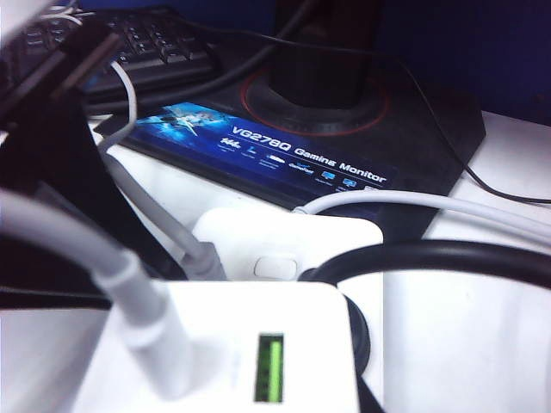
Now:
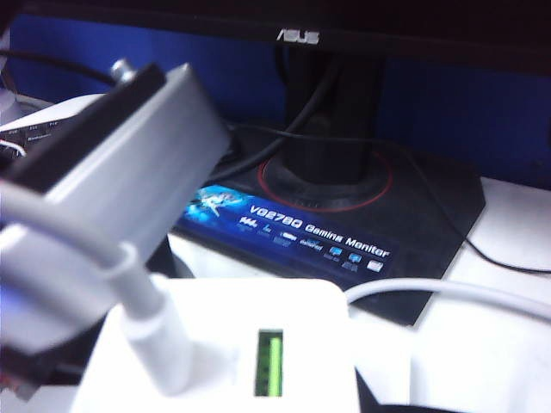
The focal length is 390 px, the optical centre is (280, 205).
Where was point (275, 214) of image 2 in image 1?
[261, 136]
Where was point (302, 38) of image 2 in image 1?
out of view
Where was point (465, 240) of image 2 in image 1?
[464, 169]
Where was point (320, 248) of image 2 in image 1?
[311, 172]
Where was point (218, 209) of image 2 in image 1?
[195, 128]
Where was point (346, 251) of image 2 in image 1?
[340, 176]
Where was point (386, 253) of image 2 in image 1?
[384, 178]
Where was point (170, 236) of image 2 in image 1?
[140, 156]
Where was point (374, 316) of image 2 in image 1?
hidden
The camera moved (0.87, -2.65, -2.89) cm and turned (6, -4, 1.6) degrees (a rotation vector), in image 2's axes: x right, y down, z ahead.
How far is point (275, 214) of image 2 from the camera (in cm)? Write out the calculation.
In image 1: (261, 136)
Lens distortion: small
Corrected for the turn = (261, 136) rotated by (-6, 4, -1.6) degrees = (287, 178)
Disparity in y = 178 - 214 = -36 px
Pixels from centre = 178 - 205 = -27 px
Depth = (focal length · move down - pixels from centre · move ahead) / disparity = (390 · (-2.65) - (-27) · (-2.89)) / (-36) = (-1033.5 - 78.03) / (-36) = -1111.53 / (-36) = 30.9 cm
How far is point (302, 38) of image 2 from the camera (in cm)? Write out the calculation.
In image 1: out of view, so can't triangulate
Depth ≈ 24.8 cm
